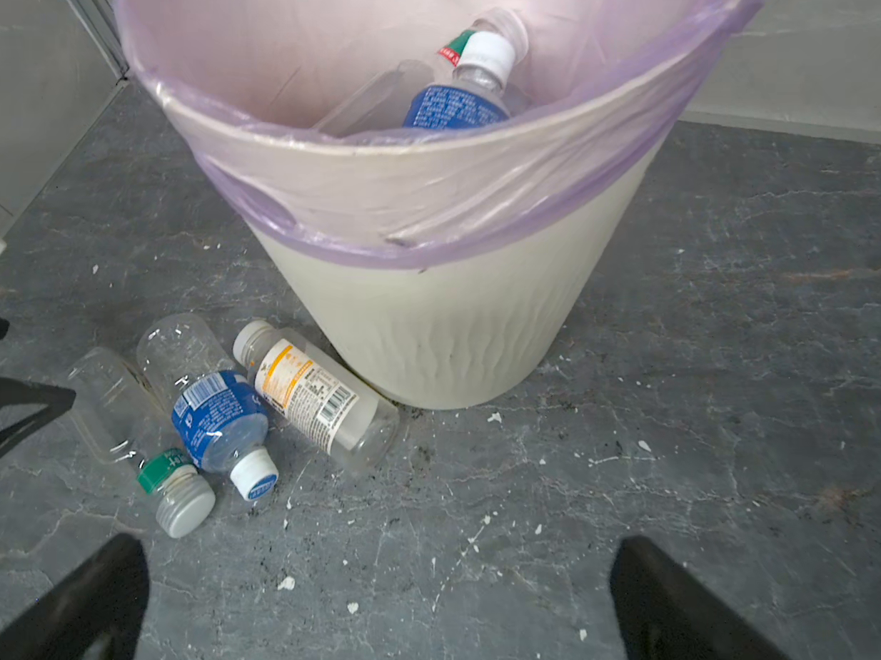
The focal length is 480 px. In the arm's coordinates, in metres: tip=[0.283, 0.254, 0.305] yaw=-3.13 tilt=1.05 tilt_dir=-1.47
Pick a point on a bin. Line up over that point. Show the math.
Bin: at (452, 329)
Going straight down, the gripper lands at: (438, 595)
Error right in the picture: about 0.022 m
Error up in the picture: about 0.108 m
Picture right, in the arm's axes = (cos(yaw), sin(yaw)) = (cos(-3.13), sin(-3.13)) = (-1.000, -0.012)
Picture up, in the arm's axes = (-sin(yaw), cos(yaw)) = (0.012, -1.000)
Move = error right * picture right + error up * picture up = 0.022 * (-1.000, -0.012) + 0.108 * (0.012, -1.000) = (-0.021, -0.108) m
New position = tip + move = (0.283, 0.254) + (-0.021, -0.108) = (0.262, 0.146) m
Length of the move = sqrt((-0.021)^2 + (-0.108)^2) = 0.110 m
Already lined up (within 0.02 m)? 0.110 >= 0.02, so no
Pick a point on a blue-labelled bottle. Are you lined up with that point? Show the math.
Blue-labelled bottle: at (456, 102)
Going straight down, the gripper lands at: (438, 595)
Error right in the picture: about 0.033 m
Error up in the picture: about 0.203 m
Picture right, in the arm's axes = (cos(yaw), sin(yaw)) = (cos(-3.13), sin(-3.13)) = (-1.000, -0.012)
Picture up, in the arm's axes = (-sin(yaw), cos(yaw)) = (0.012, -1.000)
Move = error right * picture right + error up * picture up = 0.033 * (-1.000, -0.012) + 0.203 * (0.012, -1.000) = (-0.031, -0.203) m
New position = tip + move = (0.283, 0.254) + (-0.031, -0.203) = (0.252, 0.051) m
Length of the move = sqrt((-0.031)^2 + (-0.203)^2) = 0.205 m
Lined up (within 0.02 m)? 0.205 >= 0.02, so no
